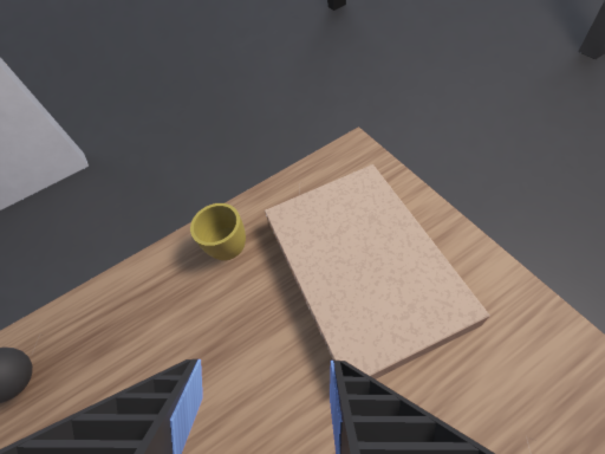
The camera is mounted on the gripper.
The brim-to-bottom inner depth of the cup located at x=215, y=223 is 0.032 meters.
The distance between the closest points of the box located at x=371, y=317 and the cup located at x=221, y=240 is 0.023 meters.
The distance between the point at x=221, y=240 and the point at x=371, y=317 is 0.141 meters.
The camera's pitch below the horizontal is 56 degrees.
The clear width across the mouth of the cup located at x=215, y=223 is 0.040 meters.
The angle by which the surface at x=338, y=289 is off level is 0 degrees.
